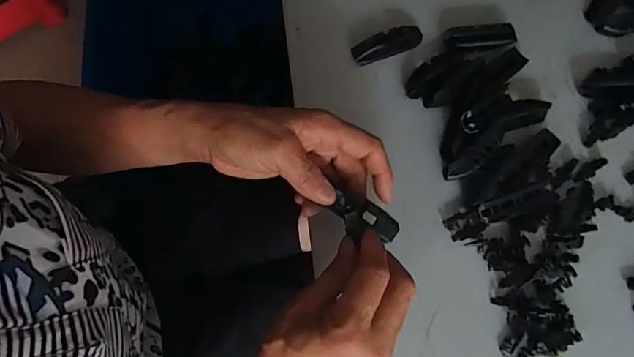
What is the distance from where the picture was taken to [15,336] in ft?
0.696

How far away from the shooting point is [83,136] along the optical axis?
354 millimetres

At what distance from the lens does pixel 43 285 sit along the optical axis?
22.9 centimetres

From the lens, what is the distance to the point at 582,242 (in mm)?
372

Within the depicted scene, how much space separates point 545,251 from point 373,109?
201mm

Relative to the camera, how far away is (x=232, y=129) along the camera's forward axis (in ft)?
0.922

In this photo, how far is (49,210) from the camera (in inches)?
9.83

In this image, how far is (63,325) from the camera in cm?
23.2

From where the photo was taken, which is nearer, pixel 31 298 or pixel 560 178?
pixel 31 298

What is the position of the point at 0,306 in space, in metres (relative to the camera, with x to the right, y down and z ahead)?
(-0.152, 0.062, 0.210)

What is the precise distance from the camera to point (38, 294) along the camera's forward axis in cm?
22.6

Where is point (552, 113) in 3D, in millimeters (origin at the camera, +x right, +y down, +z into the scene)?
(228, -63, 408)

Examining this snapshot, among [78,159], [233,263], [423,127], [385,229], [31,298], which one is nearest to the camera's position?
[31,298]

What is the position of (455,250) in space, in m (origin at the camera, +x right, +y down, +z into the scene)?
(0.122, 0.064, 0.374)

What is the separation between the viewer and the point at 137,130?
320 millimetres

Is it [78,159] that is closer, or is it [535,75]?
[78,159]

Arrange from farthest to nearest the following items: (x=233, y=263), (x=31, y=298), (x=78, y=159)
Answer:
(x=233, y=263) > (x=78, y=159) > (x=31, y=298)

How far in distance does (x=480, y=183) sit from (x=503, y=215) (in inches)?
1.36

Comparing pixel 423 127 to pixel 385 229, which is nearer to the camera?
pixel 385 229

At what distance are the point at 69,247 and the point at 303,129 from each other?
0.509 feet

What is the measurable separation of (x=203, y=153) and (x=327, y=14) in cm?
21.8

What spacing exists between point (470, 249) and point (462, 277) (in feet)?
0.086

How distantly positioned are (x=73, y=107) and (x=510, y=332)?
15.88 inches
